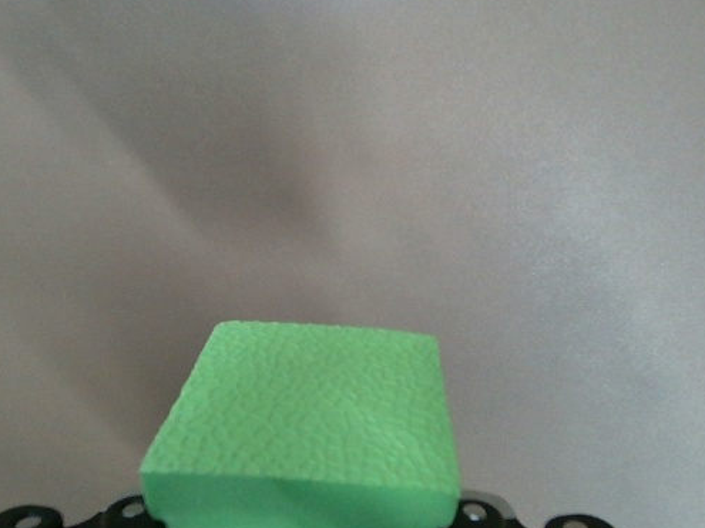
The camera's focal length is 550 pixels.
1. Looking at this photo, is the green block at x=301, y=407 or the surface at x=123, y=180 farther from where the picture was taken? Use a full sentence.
Between the green block at x=301, y=407 and the surface at x=123, y=180, the more distant from the lens is the surface at x=123, y=180.
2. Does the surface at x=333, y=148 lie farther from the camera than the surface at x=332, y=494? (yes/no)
Yes.
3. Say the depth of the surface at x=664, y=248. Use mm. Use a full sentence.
The surface at x=664, y=248 lies at roughly 254mm from the camera.
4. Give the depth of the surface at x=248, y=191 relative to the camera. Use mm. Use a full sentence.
Along the camera's viewing axis, the surface at x=248, y=191 is 259mm out.
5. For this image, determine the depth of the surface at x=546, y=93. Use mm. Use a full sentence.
The surface at x=546, y=93 is at a depth of 231mm.
